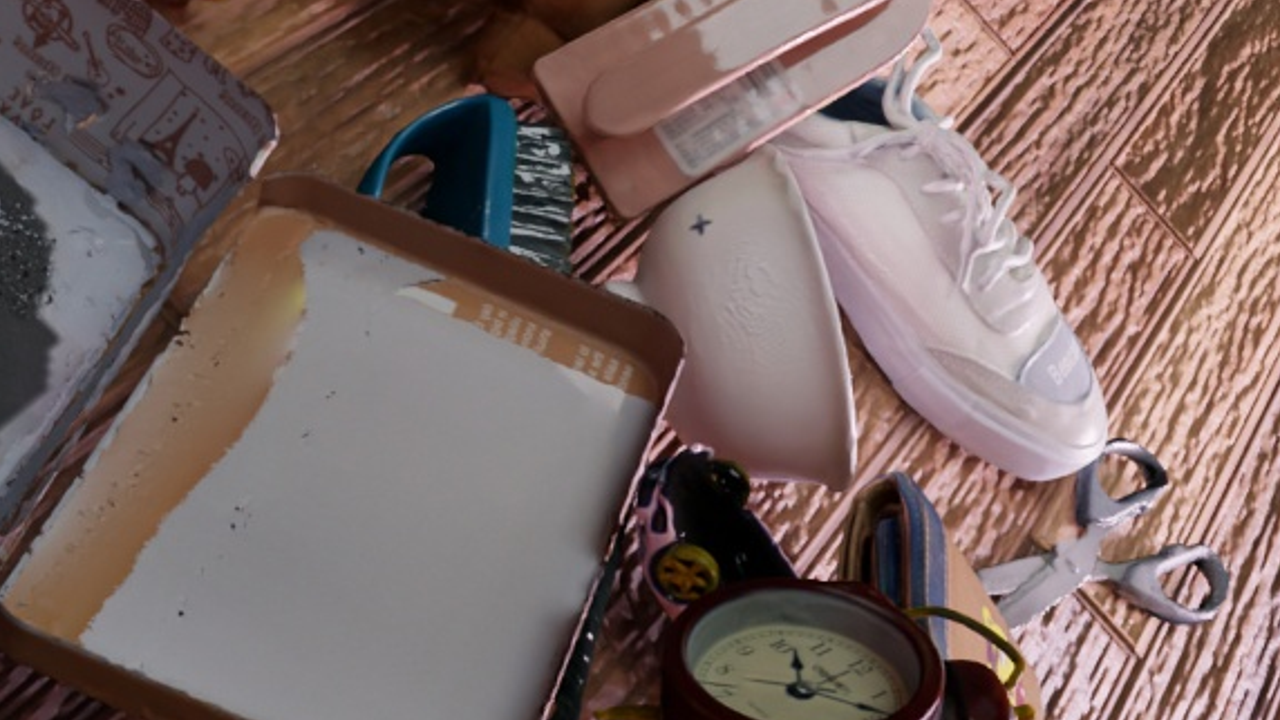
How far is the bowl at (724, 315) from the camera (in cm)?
67.9
